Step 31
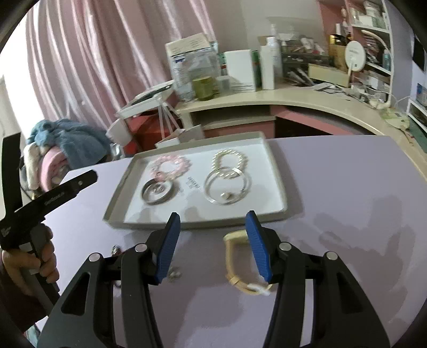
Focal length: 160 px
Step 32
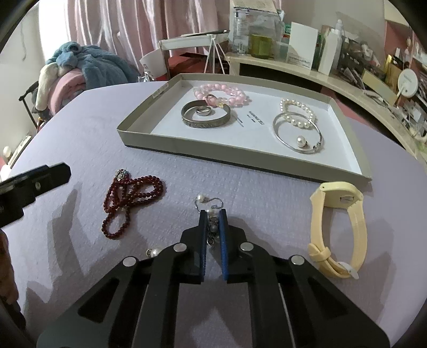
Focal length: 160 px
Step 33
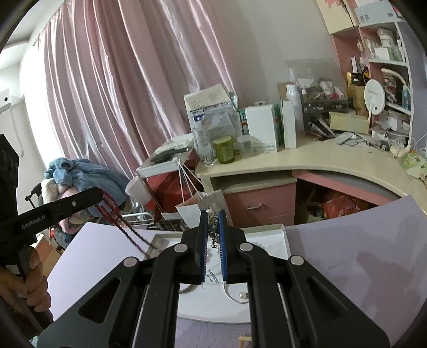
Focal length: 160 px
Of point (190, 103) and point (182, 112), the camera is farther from point (182, 112).
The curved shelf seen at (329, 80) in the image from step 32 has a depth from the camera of 17 in.
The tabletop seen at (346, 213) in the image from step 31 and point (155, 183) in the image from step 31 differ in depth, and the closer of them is the tabletop seen at (346, 213) in the image from step 31.
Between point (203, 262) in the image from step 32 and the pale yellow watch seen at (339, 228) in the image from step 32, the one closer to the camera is point (203, 262) in the image from step 32.
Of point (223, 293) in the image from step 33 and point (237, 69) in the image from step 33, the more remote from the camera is point (237, 69) in the image from step 33.
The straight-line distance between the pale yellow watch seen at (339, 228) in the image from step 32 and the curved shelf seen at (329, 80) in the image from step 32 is 24 in.
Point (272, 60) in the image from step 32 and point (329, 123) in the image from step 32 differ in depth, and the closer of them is point (329, 123) in the image from step 32.
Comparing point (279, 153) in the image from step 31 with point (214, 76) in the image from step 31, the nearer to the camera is point (279, 153) in the image from step 31.
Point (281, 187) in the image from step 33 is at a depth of 25 in.
